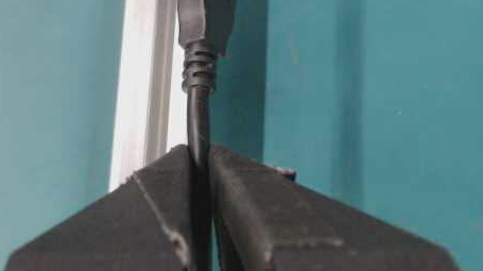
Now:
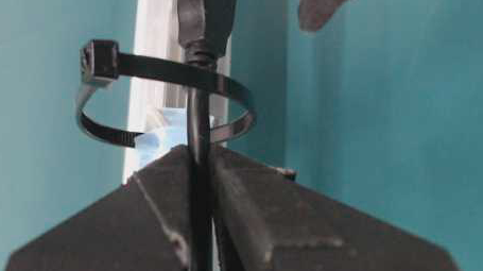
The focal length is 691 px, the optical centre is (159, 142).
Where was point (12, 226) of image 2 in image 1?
[34, 16]
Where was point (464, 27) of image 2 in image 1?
out of view
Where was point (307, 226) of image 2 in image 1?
on the gripper
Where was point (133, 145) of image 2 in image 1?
out of view
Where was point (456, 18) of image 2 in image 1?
out of view
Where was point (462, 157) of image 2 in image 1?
out of view
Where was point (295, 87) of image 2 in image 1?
out of view
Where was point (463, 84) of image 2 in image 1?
out of view
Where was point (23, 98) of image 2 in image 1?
out of view
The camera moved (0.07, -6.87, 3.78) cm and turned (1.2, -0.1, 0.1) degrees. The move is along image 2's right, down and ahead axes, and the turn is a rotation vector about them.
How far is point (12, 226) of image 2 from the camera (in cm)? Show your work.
Same point in image 1: (34, 16)
Lens distortion: small
With the camera's turn undone = (34, 16) rotated by (-1.2, 0.1, -0.1) degrees = (35, 31)
Disparity in y = 31 - 226 = -195 px
Pixels from centre = 31 - 142 = -111 px
Depth = (focal length * move down - pixels from centre * move ahead) / disparity = (691 * (-6.87) - (-111) * 3.78) / (-195) = (-4747.17 - (-419.58)) / (-195) = -4327.59 / (-195) = 22.2 cm
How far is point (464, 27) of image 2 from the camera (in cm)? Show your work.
Same point in image 1: out of view, so can't triangulate
Depth: about 23.8 cm
